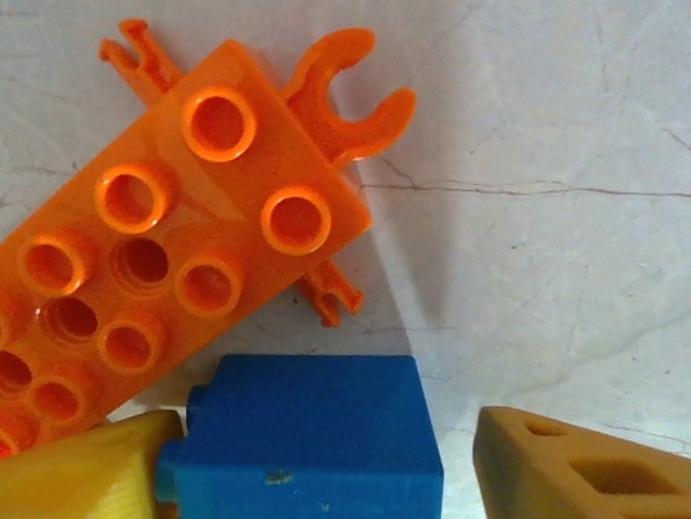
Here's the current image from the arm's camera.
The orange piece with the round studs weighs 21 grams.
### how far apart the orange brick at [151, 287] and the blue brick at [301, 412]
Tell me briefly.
Approximately 3.1 centimeters.

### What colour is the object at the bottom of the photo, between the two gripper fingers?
Blue

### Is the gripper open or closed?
It is open

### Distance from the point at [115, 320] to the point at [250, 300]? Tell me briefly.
Best guess: 2.0 centimeters.

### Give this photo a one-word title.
Bricks

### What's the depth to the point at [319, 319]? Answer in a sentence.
It's about 9.5 centimeters away.

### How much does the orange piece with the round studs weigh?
The orange piece weighs 21 grams.

